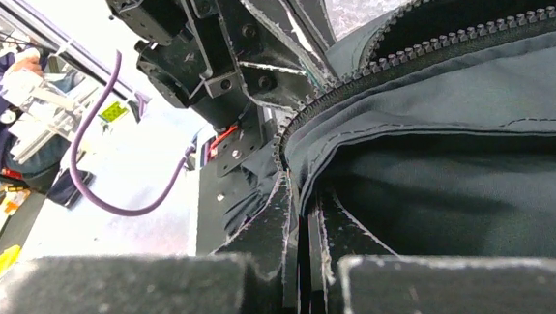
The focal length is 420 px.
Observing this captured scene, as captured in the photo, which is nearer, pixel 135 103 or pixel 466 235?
pixel 466 235

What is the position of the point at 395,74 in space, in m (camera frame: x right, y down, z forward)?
(0.042, -0.029, 0.144)

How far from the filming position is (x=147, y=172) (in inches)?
25.62

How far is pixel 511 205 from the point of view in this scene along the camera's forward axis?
13.5 centimetres

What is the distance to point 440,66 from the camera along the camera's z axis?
0.480 feet

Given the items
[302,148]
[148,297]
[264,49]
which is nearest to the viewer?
[148,297]

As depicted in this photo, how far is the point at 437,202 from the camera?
0.452 ft

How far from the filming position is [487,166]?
139 mm

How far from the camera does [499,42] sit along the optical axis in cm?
14.8

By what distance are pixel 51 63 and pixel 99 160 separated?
0.201 meters

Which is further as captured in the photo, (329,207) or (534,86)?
(534,86)

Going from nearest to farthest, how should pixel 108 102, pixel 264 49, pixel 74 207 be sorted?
1. pixel 264 49
2. pixel 74 207
3. pixel 108 102

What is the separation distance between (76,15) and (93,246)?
15.98 inches

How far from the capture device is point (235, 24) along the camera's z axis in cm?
21.3

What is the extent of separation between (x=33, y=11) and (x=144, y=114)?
0.252 m

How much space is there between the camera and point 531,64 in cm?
14.7

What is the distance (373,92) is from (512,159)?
54mm

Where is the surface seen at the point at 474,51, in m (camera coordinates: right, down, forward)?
(0.073, -0.039, 0.148)

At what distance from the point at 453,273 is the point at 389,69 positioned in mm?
120

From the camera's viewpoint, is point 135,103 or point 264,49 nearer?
point 264,49

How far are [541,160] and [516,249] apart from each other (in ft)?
0.107

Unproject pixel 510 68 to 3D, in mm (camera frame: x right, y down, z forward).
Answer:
(86, -33, 147)

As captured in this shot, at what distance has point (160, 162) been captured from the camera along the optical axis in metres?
0.641
